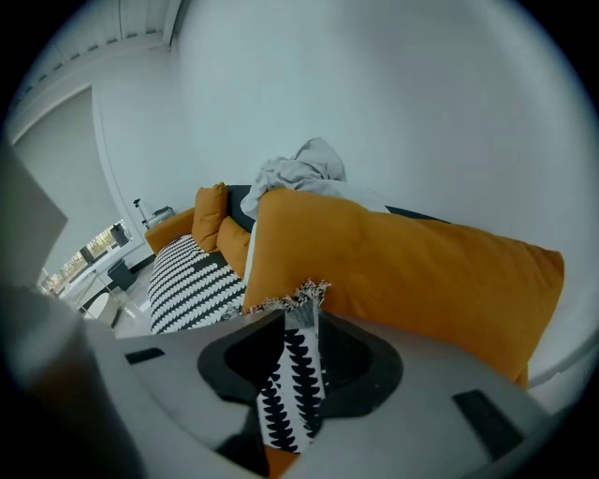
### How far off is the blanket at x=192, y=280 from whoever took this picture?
20.4 in

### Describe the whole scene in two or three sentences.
A gripper reaches over a sofa in a pale-walled room, with a large mustard-orange cushion just ahead of it. A black-and-white patterned textile with a fringe and a crumpled grey cloth are also on the sofa, with smaller orange cushions further along. In the background on the left, there is a window and some furniture.

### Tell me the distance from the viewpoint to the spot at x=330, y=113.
9.2 in

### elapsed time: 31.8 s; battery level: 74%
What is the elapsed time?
31.8 s

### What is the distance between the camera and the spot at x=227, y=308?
15.8 in

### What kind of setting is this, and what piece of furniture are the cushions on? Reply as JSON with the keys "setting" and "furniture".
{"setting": "indoor room", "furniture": "sofa"}

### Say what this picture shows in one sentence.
A wide-angle view past a gripper shows a sofa with mustard-orange cushions, a black-and-white patterned textile and a crumpled grey cloth against a pale wall.

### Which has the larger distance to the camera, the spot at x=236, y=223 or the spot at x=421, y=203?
the spot at x=236, y=223

